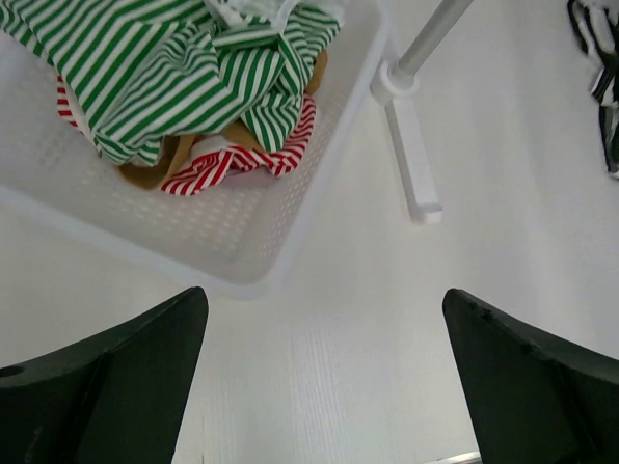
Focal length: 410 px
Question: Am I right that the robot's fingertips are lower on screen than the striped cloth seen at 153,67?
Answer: yes

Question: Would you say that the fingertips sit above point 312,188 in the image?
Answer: no

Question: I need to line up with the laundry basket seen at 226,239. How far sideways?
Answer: left by 11.1cm

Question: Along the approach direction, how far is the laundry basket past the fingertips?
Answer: 19.8cm

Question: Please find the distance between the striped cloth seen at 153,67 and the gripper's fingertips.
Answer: 22.9cm

